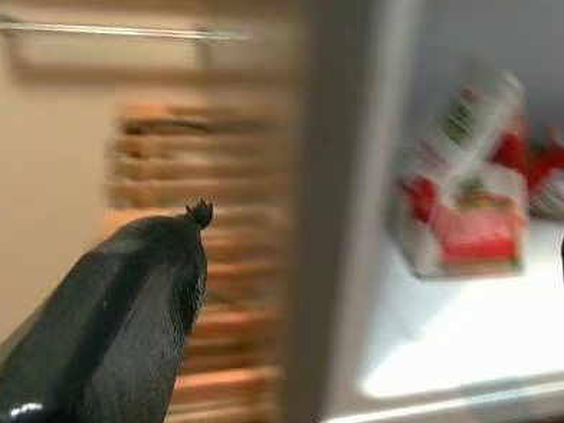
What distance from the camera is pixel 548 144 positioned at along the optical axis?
0.385 m

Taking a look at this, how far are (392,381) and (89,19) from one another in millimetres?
432

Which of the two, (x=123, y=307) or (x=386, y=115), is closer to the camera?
(x=123, y=307)

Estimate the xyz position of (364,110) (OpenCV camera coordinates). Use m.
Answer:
(0.026, -0.032, 0.182)

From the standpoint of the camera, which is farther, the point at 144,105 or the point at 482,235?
the point at 144,105

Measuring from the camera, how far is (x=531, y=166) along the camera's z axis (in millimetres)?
388

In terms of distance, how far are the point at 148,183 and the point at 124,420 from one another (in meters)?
0.432

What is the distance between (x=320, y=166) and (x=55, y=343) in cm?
13.9

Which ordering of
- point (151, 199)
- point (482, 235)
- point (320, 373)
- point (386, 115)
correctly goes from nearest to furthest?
point (386, 115), point (320, 373), point (482, 235), point (151, 199)

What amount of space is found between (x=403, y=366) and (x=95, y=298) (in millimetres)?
238

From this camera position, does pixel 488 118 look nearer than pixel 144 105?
Yes

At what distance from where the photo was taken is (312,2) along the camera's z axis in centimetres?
16.9

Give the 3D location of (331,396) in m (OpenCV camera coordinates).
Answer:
(0.022, 0.080, 0.256)

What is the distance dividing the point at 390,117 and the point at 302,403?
0.136 m

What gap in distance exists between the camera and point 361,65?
0.173 m

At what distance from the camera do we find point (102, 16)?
1.780 feet

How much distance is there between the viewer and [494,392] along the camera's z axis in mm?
280

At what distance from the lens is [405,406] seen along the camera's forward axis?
272 mm

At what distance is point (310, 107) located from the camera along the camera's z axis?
0.186 metres

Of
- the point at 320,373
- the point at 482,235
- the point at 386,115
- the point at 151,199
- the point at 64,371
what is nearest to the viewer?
the point at 64,371

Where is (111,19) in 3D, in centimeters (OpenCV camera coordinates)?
(-15.5, -17.6, 54.4)

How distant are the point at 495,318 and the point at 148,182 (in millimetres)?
301

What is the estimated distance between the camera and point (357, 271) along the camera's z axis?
0.221m
